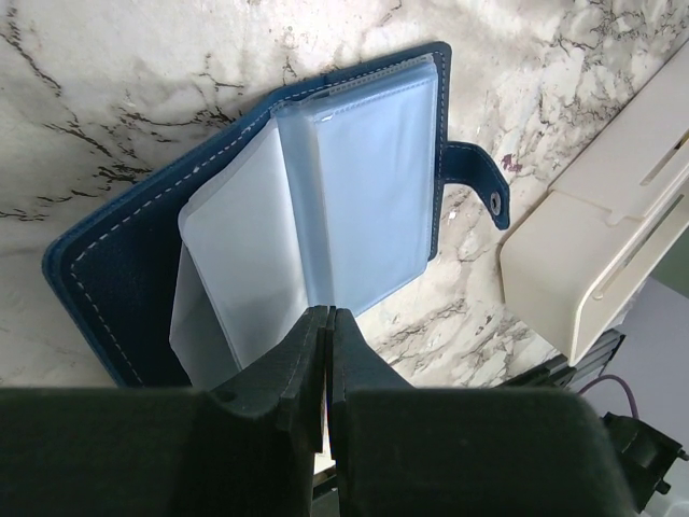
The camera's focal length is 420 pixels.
What is the depth value of the card holder at (269, 194) in inches?
Around 5.2 inches
Depth of the point at (658, 183) from the viewer in inches?
Around 9.5 inches
Camera-to-point at (158, 330) range in inches?
Around 5.1 inches
Let me know how far beyond the point at (320, 147) the point at (469, 255) sits along the viewing direction. I need it in inches.
Around 5.0 inches
